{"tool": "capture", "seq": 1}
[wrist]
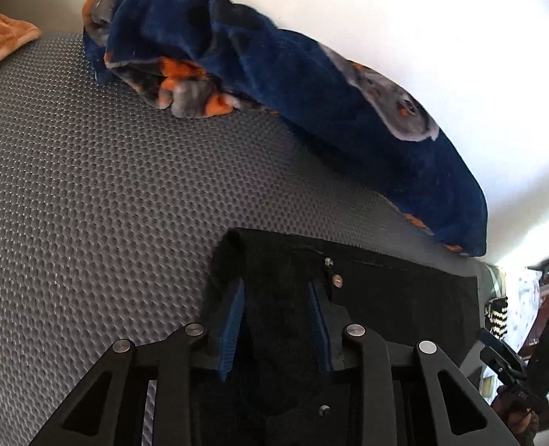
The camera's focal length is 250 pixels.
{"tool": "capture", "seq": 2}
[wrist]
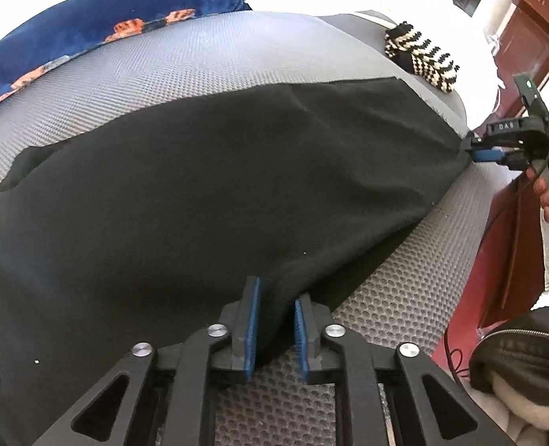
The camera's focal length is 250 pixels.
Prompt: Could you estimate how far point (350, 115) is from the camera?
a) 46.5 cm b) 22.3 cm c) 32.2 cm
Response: b) 22.3 cm

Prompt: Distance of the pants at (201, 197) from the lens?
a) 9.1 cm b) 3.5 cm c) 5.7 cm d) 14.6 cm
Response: d) 14.6 cm

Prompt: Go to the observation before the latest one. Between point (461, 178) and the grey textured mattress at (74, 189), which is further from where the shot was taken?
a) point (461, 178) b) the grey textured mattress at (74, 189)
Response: a) point (461, 178)

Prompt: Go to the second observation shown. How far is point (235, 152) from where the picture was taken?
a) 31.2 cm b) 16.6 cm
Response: b) 16.6 cm

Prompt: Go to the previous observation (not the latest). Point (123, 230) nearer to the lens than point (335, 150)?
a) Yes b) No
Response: a) Yes

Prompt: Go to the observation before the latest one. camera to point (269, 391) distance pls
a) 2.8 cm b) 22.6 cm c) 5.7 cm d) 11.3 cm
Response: d) 11.3 cm

